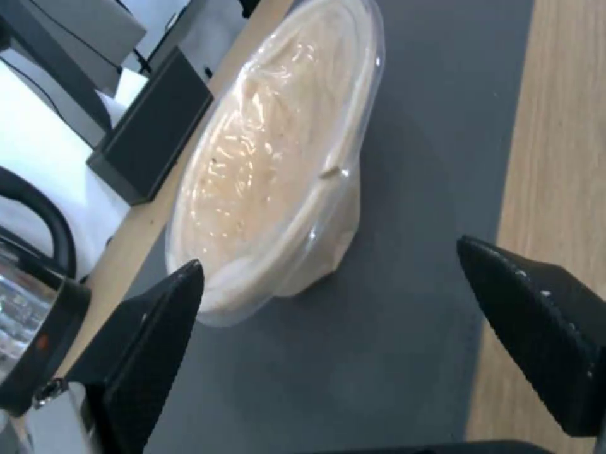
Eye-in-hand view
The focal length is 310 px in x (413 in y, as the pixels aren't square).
* **nearer to lens (point <413, 52> / point <219, 366>):** point <219, 366>
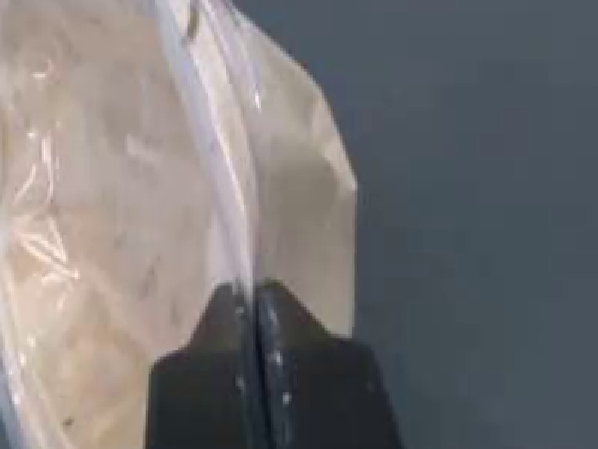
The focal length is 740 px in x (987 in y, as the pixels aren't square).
* **nearer to lens (the mat located at <521, 24> / point <339, 18>):** the mat located at <521, 24>
